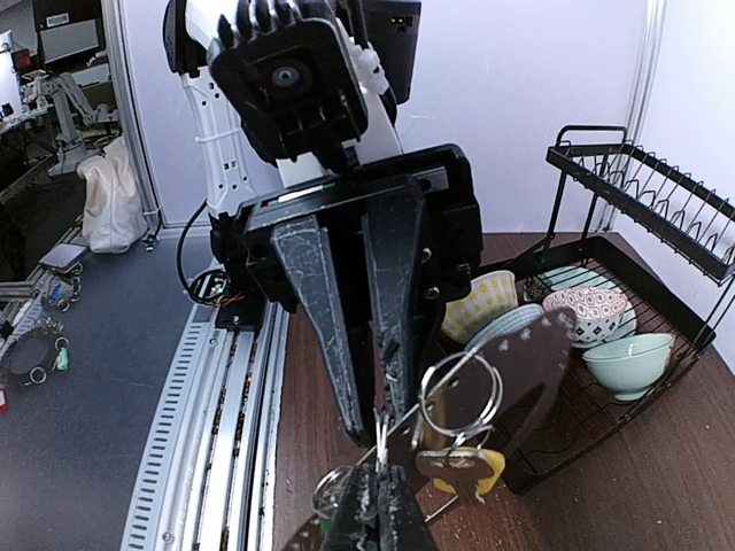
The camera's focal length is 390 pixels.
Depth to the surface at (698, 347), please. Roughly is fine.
It's roughly 43cm from the lens.
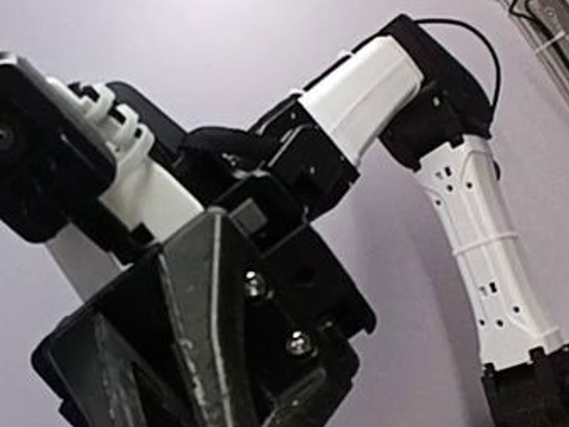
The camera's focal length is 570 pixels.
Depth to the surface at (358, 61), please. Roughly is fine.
It's roughly 41cm from the lens.
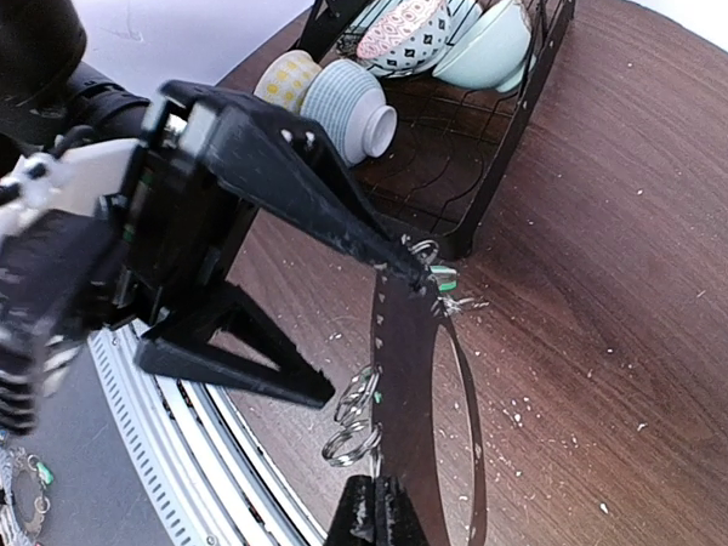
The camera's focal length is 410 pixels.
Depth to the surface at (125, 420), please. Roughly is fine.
It's roughly 41cm from the lens.
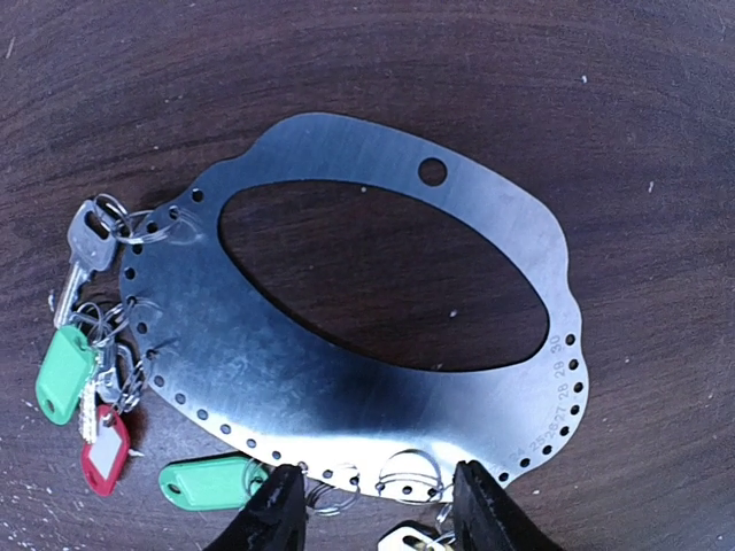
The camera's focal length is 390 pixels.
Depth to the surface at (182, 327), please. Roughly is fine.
It's roughly 12cm from the lens.
